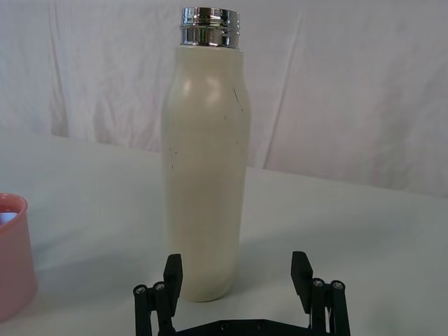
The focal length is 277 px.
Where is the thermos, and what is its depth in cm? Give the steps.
Position in the image: (204, 175)
Edge pixels: (162, 154), (248, 154)
Size in pixels = 248 - 162 = 86 px
Actual size ≈ 6.0 cm
Depth = focal length * actual size / size in pixels = 277 * 6.0 / 86 = 19.3 cm
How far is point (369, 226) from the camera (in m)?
0.36
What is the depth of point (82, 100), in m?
0.67
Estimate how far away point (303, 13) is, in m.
0.47
